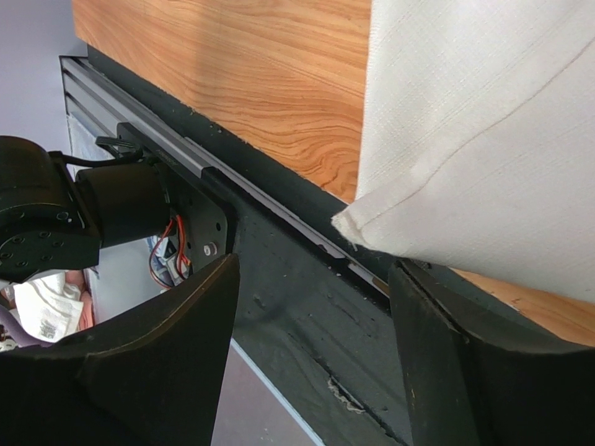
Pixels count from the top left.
1. How much is the distance from point (77, 309) to the folded napkin @ (555, 121), in centimeters?
76.0
2. For this image, is the folded napkin @ (555, 121) less than 26 centimetres away from the camera?
Yes.
3. Depth of the table @ (276, 83) from the viewer, in centimeters?
22.0
4. What depth would a depth sensor at the camera report for point (361, 31), in centimeters?
17.1
5. Distance of point (77, 309) from the lens, in centimeters?
69.9
6. Say which is nearer to the lens: point (468, 347) or point (452, 158).
point (468, 347)
7. i need the depth for point (494, 307)
Answer in centimeters.
15.4
